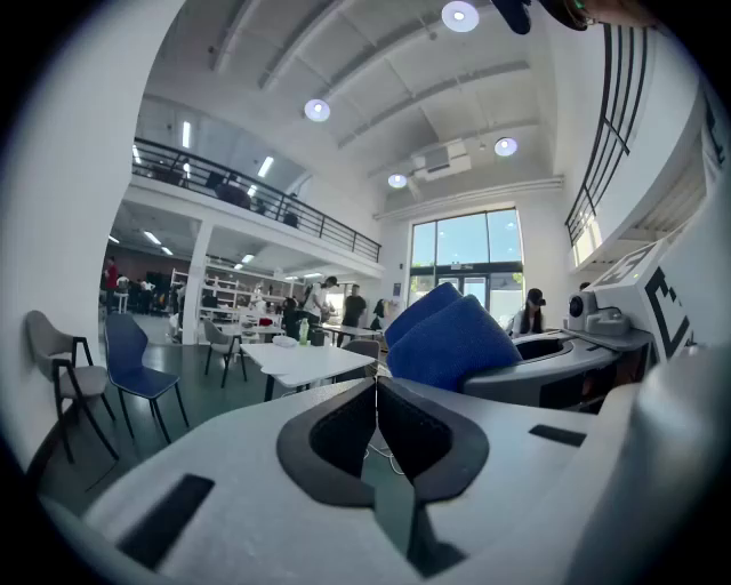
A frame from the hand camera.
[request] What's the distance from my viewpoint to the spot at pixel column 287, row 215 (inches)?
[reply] 157 inches.
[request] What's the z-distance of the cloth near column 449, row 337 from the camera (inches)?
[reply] 4 inches.
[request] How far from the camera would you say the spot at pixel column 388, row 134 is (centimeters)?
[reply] 392 centimeters.
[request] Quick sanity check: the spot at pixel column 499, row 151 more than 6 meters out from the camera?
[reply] No.
